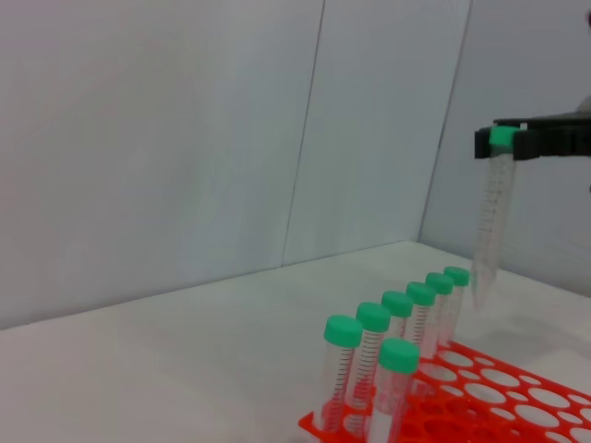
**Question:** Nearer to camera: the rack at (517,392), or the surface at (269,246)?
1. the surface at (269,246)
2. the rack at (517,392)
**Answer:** 2.

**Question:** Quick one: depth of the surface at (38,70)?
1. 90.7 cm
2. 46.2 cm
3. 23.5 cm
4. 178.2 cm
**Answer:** 2.

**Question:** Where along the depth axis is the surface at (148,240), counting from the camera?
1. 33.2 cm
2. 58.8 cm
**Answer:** 2.

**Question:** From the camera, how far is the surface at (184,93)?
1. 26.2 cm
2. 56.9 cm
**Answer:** 2.

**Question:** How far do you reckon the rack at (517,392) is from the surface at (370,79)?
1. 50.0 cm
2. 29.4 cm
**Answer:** 1.

